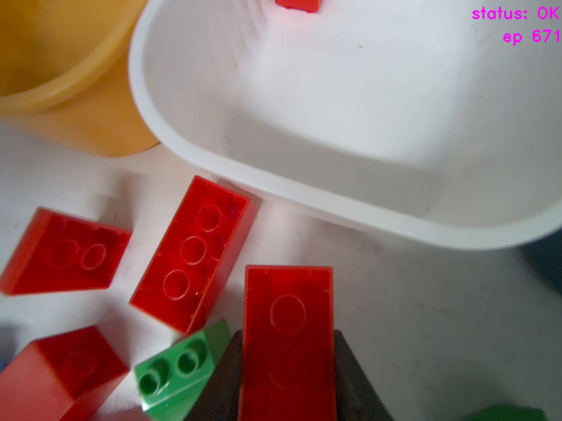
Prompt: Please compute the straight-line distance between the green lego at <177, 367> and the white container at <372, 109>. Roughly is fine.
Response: I get 0.16 metres.

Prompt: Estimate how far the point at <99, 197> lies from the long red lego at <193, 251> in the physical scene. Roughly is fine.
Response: Somewhere around 0.08 metres.

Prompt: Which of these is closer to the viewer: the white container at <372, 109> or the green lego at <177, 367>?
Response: The green lego, by the look of it.

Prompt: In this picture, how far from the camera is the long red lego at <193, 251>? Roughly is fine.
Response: I'd estimate 0.12 metres.

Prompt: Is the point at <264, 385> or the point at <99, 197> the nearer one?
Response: The point at <264, 385>, I think.

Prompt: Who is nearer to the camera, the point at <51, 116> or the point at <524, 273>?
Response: The closer one is the point at <51, 116>.

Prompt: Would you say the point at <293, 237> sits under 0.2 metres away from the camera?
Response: yes

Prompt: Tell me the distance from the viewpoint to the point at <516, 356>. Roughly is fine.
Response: The depth is 0.11 metres.

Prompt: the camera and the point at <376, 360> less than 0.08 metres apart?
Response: no

